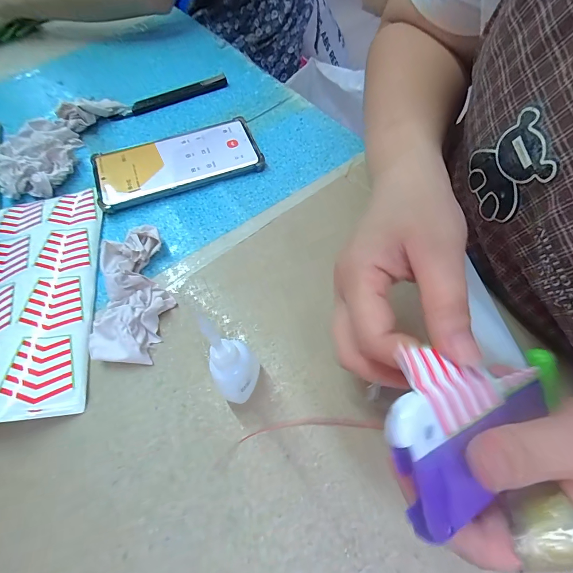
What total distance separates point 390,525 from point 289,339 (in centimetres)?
13.0

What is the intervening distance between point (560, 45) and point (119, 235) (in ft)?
1.112

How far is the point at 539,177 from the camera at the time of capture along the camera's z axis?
17.1 cm

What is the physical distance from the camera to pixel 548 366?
176 millimetres

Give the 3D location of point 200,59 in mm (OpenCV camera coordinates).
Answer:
(-121, -317, 465)

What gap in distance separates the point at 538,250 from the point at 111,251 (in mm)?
317

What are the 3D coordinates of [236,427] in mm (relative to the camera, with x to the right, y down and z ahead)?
(-34, 96, 227)

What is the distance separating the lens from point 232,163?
13.57 inches

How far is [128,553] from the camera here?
0.637ft

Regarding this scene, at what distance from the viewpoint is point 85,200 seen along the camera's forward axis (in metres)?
0.327

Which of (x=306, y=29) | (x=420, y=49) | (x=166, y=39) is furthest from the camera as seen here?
(x=306, y=29)

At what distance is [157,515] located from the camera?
204mm

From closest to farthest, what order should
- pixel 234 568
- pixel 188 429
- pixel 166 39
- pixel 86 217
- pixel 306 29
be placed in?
pixel 234 568 → pixel 188 429 → pixel 86 217 → pixel 166 39 → pixel 306 29

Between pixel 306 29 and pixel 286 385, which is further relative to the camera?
pixel 306 29

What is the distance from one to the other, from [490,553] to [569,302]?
0.421 ft

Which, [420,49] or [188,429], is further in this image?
[420,49]

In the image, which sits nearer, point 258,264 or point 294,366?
point 294,366

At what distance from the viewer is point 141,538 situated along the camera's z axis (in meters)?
0.198

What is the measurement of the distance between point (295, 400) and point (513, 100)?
220 mm

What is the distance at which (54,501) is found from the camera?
0.209 meters

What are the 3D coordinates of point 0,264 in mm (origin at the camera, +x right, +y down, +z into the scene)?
(-247, -19, 286)

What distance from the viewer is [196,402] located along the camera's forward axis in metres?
0.235

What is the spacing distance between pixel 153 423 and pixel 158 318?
7.8 centimetres
